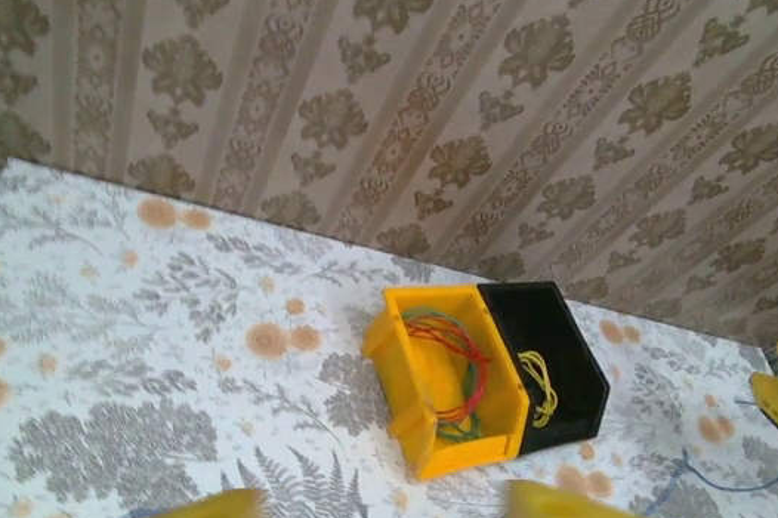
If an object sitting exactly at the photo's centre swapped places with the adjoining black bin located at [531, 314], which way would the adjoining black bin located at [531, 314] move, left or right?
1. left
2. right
1. left

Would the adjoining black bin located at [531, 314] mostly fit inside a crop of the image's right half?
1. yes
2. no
1. yes

